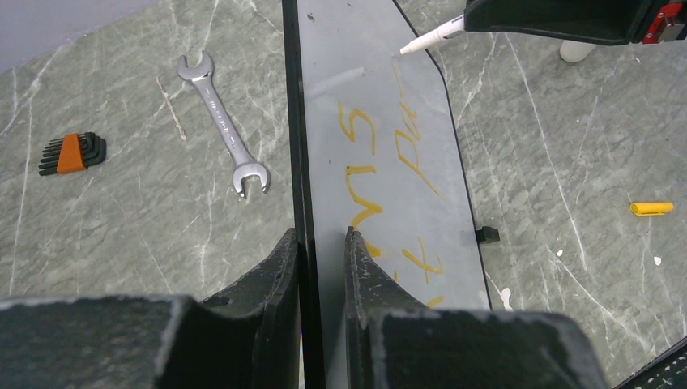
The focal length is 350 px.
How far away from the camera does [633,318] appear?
1.206ft

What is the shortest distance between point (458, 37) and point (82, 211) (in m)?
0.524

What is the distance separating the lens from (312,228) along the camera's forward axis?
128mm

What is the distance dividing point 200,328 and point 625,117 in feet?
1.808

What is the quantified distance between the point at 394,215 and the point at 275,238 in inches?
9.07

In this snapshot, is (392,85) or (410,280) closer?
(410,280)

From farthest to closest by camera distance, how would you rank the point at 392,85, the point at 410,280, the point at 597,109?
1. the point at 597,109
2. the point at 392,85
3. the point at 410,280

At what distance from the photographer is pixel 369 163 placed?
0.605ft

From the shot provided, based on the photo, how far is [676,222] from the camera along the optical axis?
1.296 feet

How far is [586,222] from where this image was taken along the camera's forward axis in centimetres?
39.7

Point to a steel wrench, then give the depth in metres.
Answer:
(223, 122), 0.439 metres

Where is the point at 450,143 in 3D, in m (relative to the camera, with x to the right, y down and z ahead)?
(0.117, -0.058, 0.376)

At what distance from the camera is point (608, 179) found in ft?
1.348

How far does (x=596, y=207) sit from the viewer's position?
1.318 feet

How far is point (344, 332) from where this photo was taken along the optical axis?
0.123 meters

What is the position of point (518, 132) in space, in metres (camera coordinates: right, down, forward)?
(0.218, -0.080, 0.430)

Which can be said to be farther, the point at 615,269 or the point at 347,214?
the point at 615,269

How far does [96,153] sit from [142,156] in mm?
55
